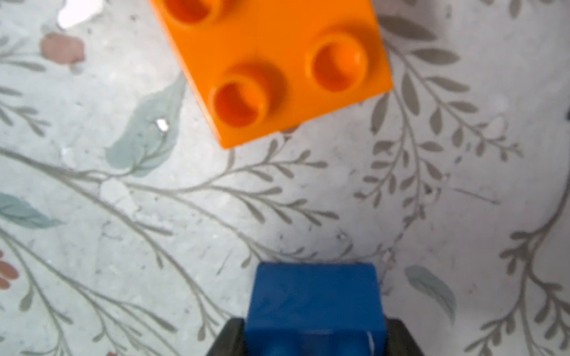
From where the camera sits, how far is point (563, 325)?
106 mm

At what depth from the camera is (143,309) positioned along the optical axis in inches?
4.55

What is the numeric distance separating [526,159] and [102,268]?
0.113 metres

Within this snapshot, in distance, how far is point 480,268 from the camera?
9.8 centimetres

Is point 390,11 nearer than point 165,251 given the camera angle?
Yes

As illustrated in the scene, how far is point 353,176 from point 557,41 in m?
0.051

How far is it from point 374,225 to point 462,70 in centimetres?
4.1

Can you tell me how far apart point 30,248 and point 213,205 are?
53 mm

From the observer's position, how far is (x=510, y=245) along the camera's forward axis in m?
0.094

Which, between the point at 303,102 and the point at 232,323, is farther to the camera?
the point at 232,323

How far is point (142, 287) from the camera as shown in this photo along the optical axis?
111 millimetres

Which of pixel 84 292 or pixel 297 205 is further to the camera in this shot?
pixel 84 292

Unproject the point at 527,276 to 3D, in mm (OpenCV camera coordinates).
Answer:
(66, 25, 98)

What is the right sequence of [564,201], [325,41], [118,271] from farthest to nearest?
[118,271] > [564,201] > [325,41]

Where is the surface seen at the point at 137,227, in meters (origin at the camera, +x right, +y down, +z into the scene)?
(-0.038, 0.011, 0.101)

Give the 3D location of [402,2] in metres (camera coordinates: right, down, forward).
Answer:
(0.024, -0.033, 0.068)

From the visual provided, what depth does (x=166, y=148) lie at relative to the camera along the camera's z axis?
0.293ft

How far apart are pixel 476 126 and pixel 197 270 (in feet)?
0.261

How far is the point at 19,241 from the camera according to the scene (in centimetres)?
10.7

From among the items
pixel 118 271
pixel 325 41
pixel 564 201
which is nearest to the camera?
pixel 325 41

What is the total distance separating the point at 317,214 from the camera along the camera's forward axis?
0.094 meters

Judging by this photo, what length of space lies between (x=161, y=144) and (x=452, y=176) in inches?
2.74

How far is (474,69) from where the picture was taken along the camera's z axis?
7.3 cm
